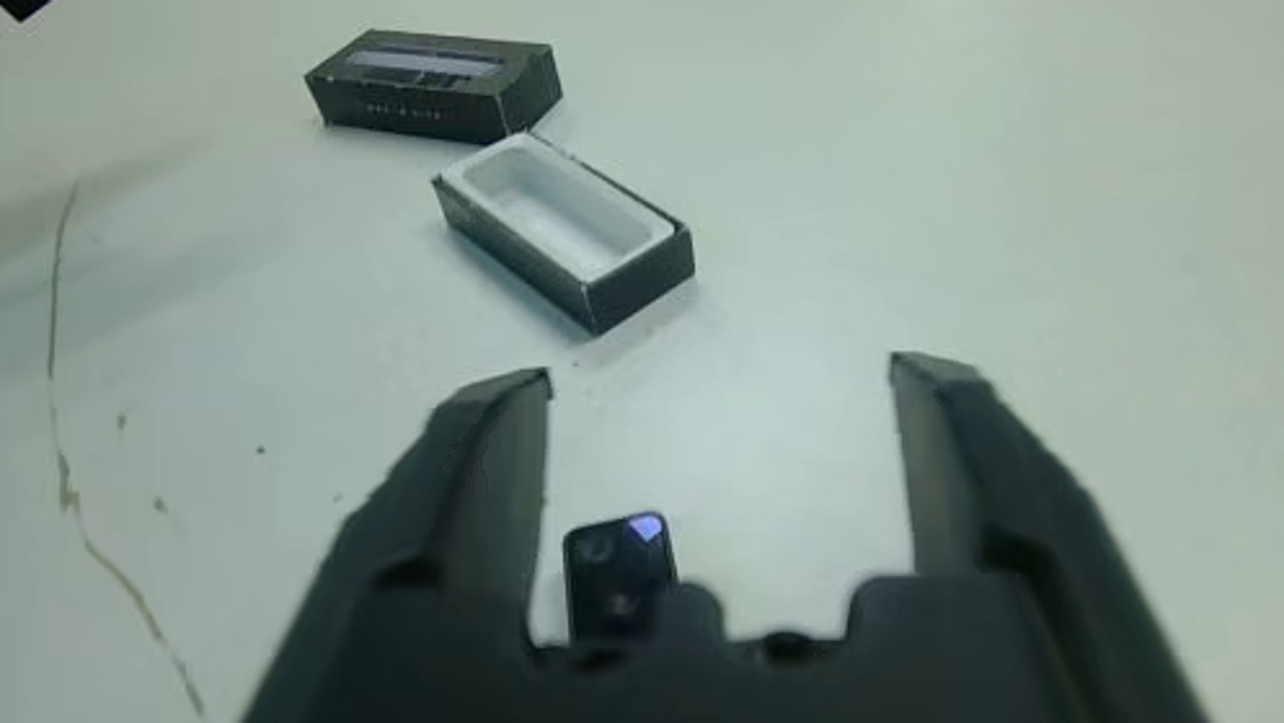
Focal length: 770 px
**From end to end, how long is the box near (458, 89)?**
12.6 centimeters.

